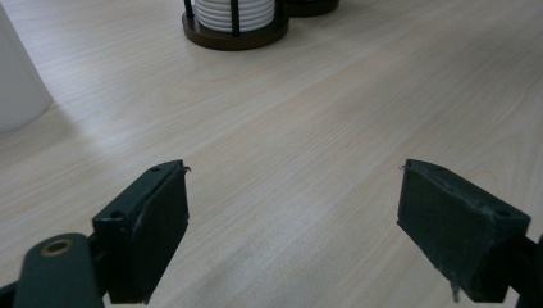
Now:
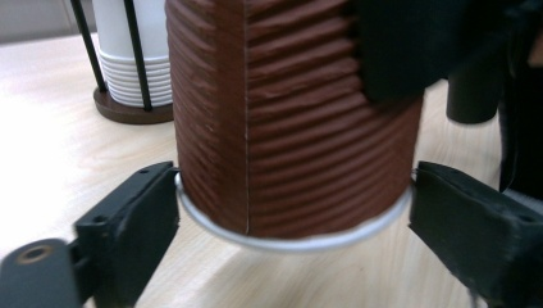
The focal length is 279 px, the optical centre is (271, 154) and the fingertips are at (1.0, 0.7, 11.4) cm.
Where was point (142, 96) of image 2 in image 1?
[232, 20]
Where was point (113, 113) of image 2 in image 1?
[201, 37]
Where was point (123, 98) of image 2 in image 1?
[212, 21]
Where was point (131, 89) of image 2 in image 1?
[221, 12]
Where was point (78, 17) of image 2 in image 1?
out of view
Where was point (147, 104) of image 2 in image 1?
[236, 29]
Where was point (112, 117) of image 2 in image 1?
[200, 42]
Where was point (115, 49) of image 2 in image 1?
out of view
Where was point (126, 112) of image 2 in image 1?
[214, 36]
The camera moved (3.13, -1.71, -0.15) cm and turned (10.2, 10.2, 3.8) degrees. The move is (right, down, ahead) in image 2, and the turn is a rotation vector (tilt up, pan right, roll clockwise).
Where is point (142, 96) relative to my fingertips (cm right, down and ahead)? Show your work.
Match in image 1: (232, 20)
Lens distortion: small
Corrected for the turn = (232, 20) rotated by (-10.2, -10.2, -3.8) degrees = (177, 77)
Parallax in x = 177 - 142 = 35 px
Pixels from centre = 177 - 271 = -94 px
Depth = (focal length * move right - pixels from centre * move ahead) / parallax = (279 * 3.13 - (-94) * (-0.15)) / 35 = (873.27 - 14.1) / 35 = 859.17 / 35 = 24.5 cm
Right of the camera = (x - centre x) * depth / focal length = (142 - 271) * 24.5 / 279 = -11.3 cm
Down from the camera = (y - centre y) * depth / focal length = (96 - 154) * 24.5 / 279 = -5.1 cm
Offset = (right, down, depth) - fingertips = (-11.3, -5.1, 24.5) - (1.0, 0.7, 11.4) = (-12.3, -5.8, 13.1) cm
Is that point where the fingertips would close? no
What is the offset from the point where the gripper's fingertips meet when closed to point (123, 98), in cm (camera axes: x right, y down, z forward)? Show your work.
Match in image 1: (212, 21)
Lens distortion: small
Corrected for the turn = (212, 21) rotated by (-10.2, -10.2, -3.8) degrees = (156, 78)
Parallax in x = 156 - 123 = 33 px
Pixels from centre = 156 - 271 = -115 px
Depth = (focal length * move right - pixels from centre * move ahead) / parallax = (279 * 3.13 - (-115) * (-0.15)) / 33 = (873.27 - 17.25) / 33 = 856.02 / 33 = 25.9 cm
Right of the camera ≈ -13.9 cm
Down from the camera ≈ -5.3 cm
Offset = (right, down, depth) - fingertips = (-13.9, -5.3, 25.9) - (1.0, 0.7, 11.4) = (-14.9, -6.0, 14.5) cm
Is that point where the fingertips would close? no
